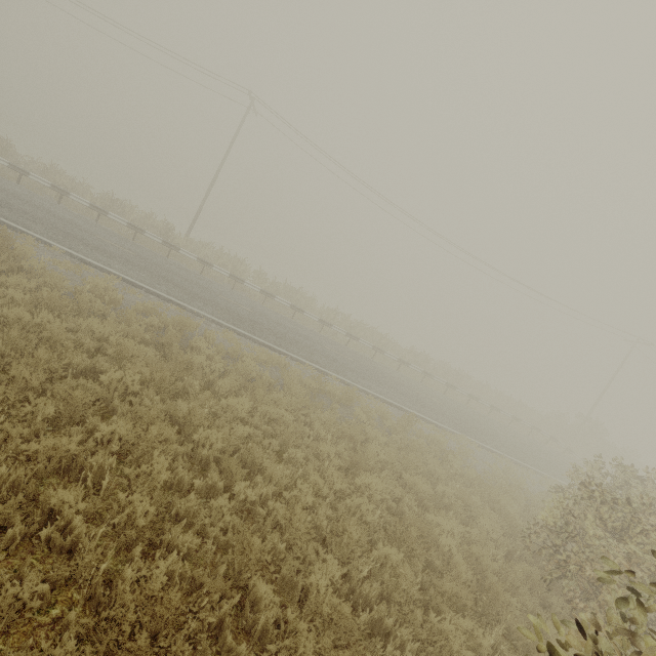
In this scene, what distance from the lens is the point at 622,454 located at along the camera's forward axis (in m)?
32.1

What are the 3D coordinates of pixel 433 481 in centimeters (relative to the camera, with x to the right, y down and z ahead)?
(299, 437, 934)

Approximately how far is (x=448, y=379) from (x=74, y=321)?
27303 mm

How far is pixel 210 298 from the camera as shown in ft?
47.9

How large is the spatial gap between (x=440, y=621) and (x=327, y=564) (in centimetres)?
182

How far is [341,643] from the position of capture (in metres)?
3.77

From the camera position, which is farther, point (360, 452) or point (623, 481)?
point (623, 481)

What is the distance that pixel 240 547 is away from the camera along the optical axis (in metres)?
4.09

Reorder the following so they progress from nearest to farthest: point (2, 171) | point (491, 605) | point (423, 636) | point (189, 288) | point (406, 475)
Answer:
point (423, 636)
point (491, 605)
point (406, 475)
point (189, 288)
point (2, 171)

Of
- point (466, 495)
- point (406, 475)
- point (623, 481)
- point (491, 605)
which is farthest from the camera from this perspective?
point (623, 481)

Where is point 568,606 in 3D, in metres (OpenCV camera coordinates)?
(4.58, 5.30, 6.25)

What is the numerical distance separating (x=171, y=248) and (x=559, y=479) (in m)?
24.0

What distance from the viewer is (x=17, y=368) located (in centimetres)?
502

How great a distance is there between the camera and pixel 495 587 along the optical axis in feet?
18.0

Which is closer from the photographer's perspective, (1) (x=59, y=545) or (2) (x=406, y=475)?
(1) (x=59, y=545)

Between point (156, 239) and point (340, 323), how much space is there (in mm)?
12524

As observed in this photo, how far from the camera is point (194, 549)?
13.4 ft

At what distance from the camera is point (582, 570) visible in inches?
249

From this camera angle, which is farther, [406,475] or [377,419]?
[377,419]

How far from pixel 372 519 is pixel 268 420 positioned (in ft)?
10.3

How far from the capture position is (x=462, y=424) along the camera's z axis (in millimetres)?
16641
